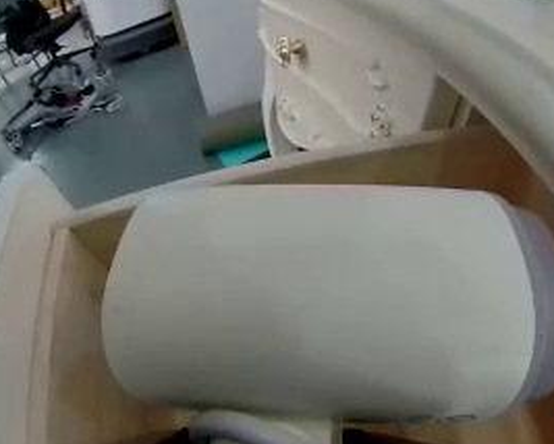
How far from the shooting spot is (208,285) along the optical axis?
68mm

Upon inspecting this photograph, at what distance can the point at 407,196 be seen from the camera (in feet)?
0.25

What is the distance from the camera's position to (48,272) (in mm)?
114

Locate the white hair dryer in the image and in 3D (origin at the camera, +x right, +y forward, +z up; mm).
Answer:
[320, 301], at (9, 64, -17)

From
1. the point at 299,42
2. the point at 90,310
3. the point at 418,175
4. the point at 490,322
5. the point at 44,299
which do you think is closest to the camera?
the point at 490,322

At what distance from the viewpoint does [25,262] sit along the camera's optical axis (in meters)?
0.11

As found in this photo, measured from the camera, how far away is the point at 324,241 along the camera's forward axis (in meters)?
0.07

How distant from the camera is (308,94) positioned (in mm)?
348

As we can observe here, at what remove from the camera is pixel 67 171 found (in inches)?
55.13

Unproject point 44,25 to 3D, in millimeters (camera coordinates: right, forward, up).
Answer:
(-1869, 2098, 1711)

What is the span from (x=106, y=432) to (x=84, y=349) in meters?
0.04

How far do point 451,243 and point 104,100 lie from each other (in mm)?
2094

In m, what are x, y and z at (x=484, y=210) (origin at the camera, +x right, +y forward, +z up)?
(0.051, 0.070, 0.004)

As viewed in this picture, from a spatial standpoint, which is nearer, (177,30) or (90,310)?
(90,310)

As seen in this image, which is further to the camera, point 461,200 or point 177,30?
point 177,30

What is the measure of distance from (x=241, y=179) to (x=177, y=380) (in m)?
0.09

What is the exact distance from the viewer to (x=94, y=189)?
1285 mm

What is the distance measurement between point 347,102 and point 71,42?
3.23 m
